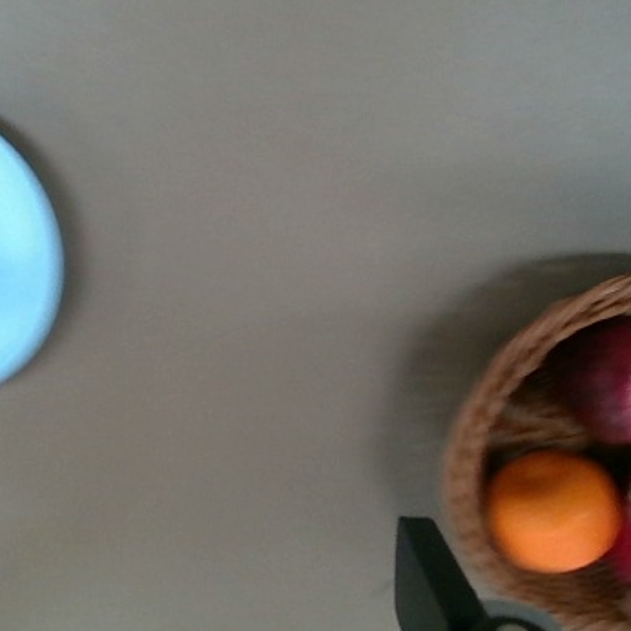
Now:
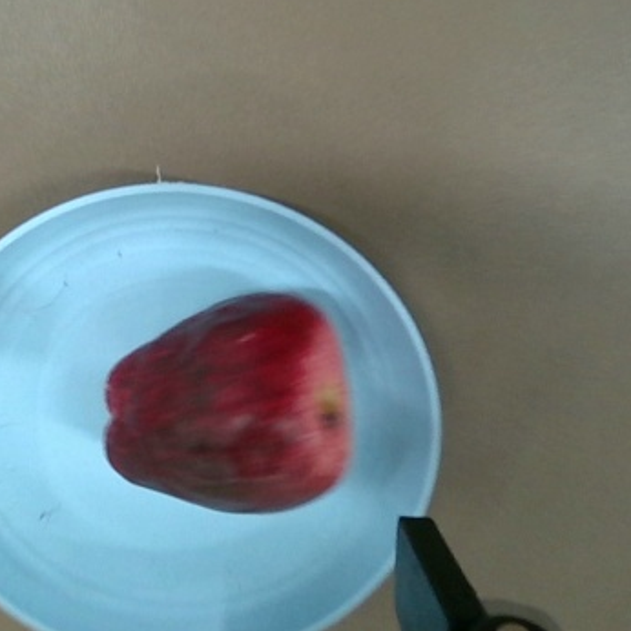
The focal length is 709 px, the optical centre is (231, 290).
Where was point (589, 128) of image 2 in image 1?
[124, 27]
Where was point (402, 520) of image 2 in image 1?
on the gripper
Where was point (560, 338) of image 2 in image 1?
[141, 166]
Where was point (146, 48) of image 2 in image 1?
out of view
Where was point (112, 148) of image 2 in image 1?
out of view
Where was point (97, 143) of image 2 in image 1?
out of view
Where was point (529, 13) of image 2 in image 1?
out of view
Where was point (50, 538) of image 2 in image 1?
out of view
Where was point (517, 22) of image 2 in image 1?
out of view
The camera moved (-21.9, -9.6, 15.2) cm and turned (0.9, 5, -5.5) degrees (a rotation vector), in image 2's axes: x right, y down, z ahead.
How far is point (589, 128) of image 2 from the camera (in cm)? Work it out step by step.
Match in image 1: (124, 27)
Lens distortion: small
Without the rotation = (124, 27) rotated by (-0.9, -5, 5.5) degrees = (86, 24)
Disparity in x = 86 - 589 = -503 px
Pixels from centre = 86 - 231 = -145 px
Depth = (focal length * move right - pixels from centre * move ahead) / disparity = (709 * (-21.9) - (-145) * 15.2) / (-503) = (-15527.1 - (-2204)) / (-503) = -13323.1 / (-503) = 26.5 cm
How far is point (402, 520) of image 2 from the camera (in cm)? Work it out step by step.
Match in image 1: it moves with the camera, so can't triangulate
Estimated depth ≈ 14.7 cm
